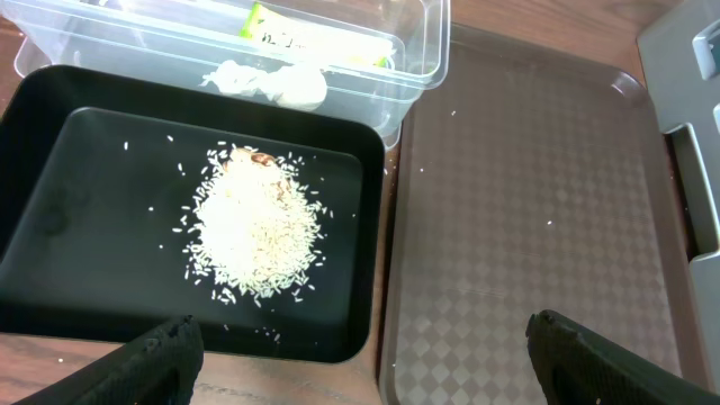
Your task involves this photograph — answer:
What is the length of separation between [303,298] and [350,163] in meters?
0.13

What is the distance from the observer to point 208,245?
0.28m

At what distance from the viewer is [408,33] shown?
35.9 centimetres

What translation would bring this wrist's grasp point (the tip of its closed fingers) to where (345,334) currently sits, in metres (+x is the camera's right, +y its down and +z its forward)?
(-0.012, 0.069, 0.189)

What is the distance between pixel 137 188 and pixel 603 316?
42.0 centimetres

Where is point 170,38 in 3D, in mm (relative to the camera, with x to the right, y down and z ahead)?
(-127, -109, 239)

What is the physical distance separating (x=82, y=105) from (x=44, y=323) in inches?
6.80

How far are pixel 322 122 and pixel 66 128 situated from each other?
20.8cm

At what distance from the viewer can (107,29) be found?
0.24 meters

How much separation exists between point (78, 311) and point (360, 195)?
0.742 feet

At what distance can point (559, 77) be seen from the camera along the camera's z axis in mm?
426

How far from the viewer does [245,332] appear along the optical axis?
0.27 m

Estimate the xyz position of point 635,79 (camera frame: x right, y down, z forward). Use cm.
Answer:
(32.6, -14.8, 43.2)

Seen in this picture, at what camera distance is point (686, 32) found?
1.390 feet

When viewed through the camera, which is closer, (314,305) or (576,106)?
(314,305)

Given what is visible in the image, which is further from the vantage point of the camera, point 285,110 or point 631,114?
point 631,114

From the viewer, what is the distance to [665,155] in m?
0.41

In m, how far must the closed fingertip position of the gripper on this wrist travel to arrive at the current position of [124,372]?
0.05

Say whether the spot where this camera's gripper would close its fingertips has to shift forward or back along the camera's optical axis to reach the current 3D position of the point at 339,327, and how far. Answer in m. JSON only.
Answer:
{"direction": "forward", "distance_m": 0.190}

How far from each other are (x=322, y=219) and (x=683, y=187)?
400 millimetres

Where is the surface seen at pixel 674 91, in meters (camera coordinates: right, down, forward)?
(0.365, -0.130, 0.423)

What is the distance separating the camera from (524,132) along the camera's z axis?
388mm

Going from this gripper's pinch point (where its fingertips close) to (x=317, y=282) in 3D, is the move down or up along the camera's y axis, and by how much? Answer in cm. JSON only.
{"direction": "down", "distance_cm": 3.0}

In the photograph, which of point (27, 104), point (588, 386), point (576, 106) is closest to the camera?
point (588, 386)

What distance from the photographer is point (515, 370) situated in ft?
0.99

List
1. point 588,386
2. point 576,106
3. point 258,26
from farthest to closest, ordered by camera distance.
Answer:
point 576,106, point 258,26, point 588,386

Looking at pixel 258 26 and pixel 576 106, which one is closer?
pixel 258 26
